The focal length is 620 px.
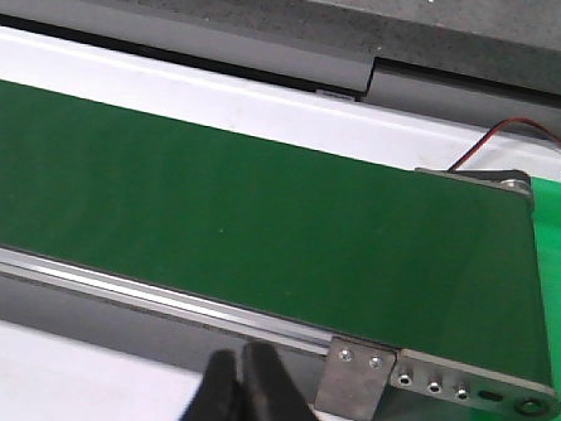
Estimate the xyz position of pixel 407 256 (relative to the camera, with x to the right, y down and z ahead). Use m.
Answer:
(0.073, 0.027, 0.363)

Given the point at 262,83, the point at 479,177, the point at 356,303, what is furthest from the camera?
the point at 262,83

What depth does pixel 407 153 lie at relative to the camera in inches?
21.70

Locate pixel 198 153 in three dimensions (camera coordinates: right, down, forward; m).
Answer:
(-0.054, -0.038, 0.405)

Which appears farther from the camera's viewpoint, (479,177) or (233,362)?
(479,177)

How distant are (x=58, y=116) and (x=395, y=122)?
30.6cm

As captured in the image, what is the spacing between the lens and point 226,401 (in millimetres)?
90

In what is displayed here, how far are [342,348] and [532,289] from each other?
0.385 feet

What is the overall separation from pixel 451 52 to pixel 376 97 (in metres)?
0.086

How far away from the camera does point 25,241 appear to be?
13.10 inches

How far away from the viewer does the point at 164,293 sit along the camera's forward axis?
1.064 ft

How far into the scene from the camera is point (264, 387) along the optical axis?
9.4 cm

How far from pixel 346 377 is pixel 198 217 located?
0.123 meters

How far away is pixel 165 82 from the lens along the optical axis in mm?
583

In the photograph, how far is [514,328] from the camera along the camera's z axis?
0.334 m

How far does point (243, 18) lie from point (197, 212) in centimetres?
25.2

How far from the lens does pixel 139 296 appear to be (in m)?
0.327

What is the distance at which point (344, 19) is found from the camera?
0.536 metres

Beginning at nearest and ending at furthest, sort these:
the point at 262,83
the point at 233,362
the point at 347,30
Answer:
the point at 233,362 < the point at 347,30 < the point at 262,83

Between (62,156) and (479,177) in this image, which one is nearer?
(62,156)

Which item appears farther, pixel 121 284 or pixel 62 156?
pixel 62 156

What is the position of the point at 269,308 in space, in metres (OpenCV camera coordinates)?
(-0.006, 0.051, 0.323)
